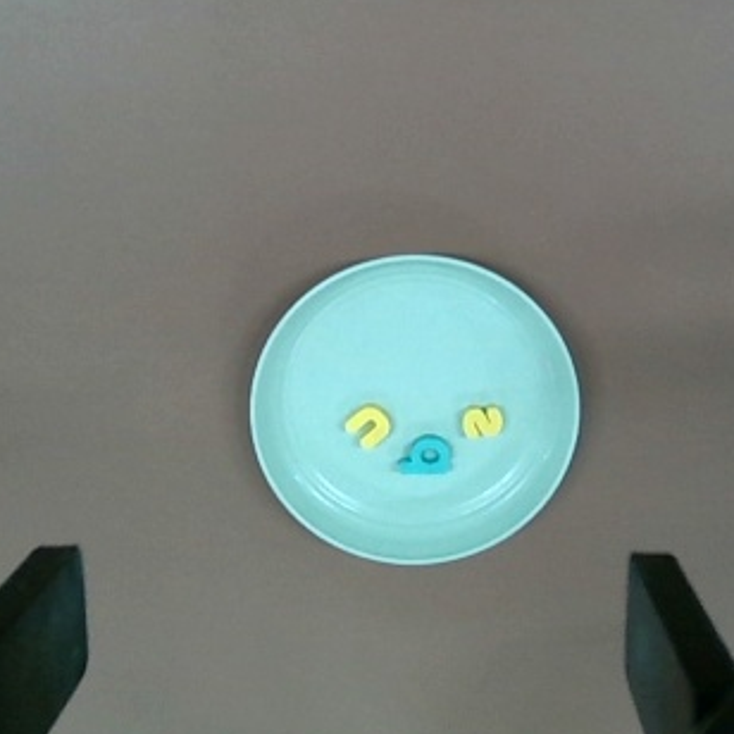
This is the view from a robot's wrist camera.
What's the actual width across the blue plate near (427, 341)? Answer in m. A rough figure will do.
0.20
